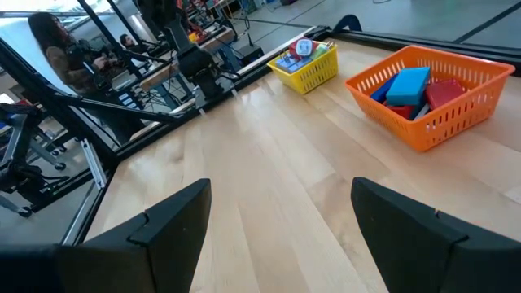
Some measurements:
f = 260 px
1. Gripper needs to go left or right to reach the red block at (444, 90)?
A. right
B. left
A
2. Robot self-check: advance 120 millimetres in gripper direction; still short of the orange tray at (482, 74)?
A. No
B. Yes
B
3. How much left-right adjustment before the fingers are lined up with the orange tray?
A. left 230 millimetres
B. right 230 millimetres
B
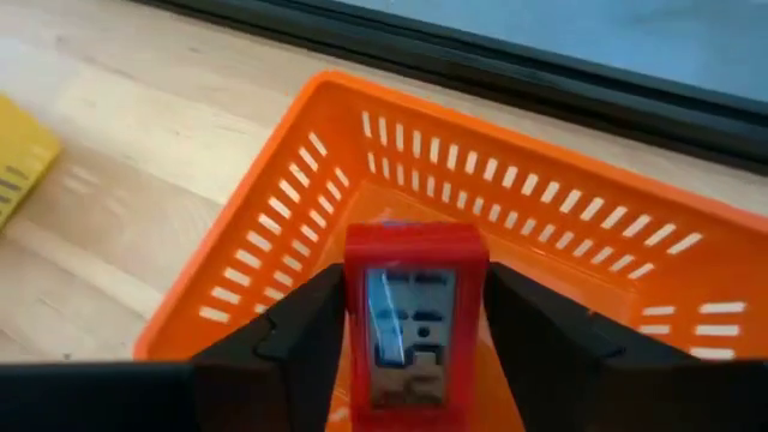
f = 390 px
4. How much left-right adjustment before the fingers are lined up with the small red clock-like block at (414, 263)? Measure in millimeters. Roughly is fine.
left 3 millimetres
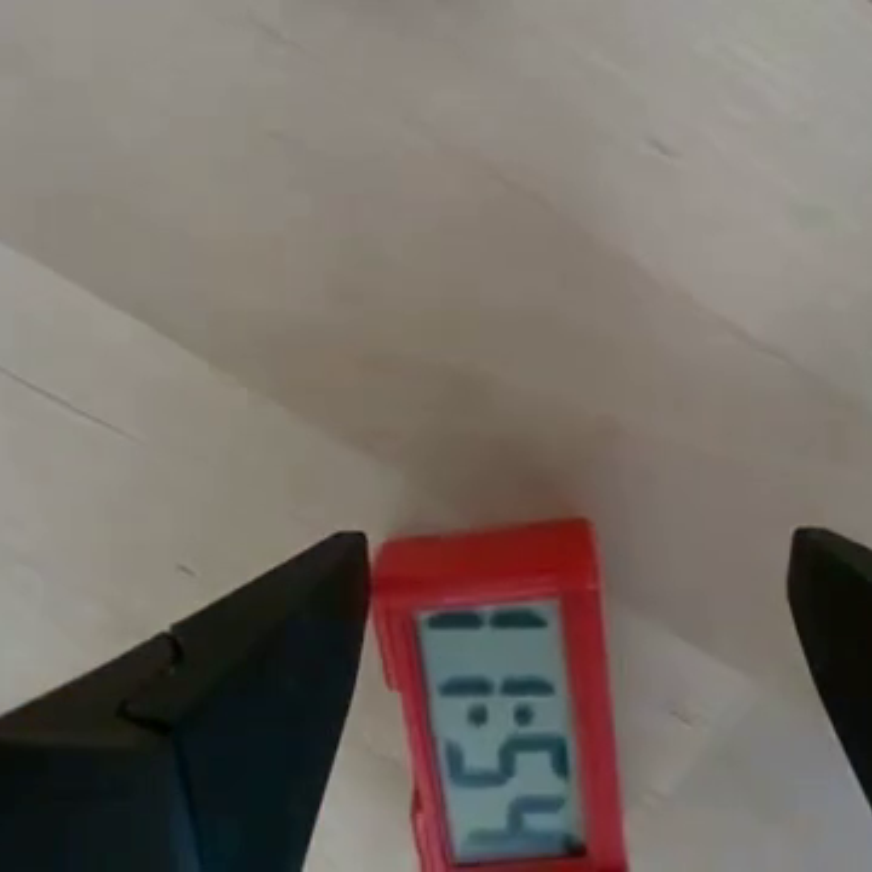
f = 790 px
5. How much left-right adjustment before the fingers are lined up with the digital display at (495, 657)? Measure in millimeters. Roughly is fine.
left 13 millimetres
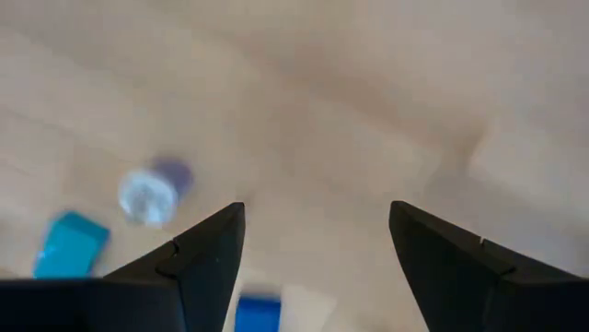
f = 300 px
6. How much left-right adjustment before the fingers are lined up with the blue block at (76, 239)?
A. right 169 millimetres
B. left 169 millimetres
B
